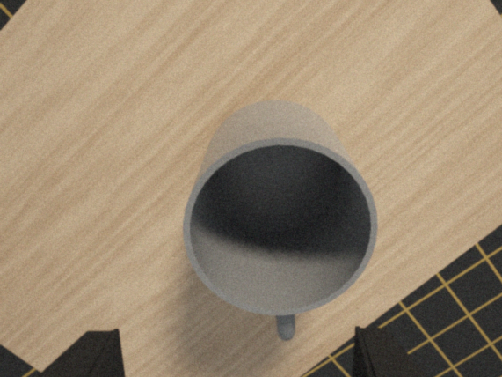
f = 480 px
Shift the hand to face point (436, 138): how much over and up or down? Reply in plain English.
Go 4.3 in right and 0.8 in up.
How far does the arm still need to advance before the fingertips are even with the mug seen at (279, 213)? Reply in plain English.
Still 6.6 in.
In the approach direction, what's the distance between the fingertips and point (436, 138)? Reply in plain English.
Close to 6.9 in.
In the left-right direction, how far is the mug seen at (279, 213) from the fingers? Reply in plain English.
Close to 0.5 in right.
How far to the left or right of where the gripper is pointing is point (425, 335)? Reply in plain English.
Should be 4.6 in right.
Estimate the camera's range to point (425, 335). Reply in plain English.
It's about 13.5 in away.
